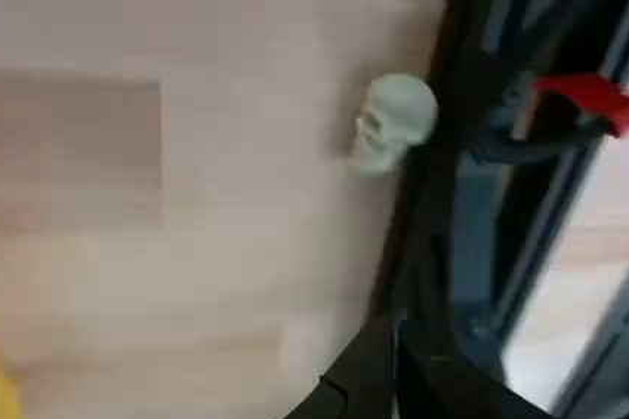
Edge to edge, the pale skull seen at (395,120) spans 0.023 m.
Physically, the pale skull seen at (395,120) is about 0.034 m in length.
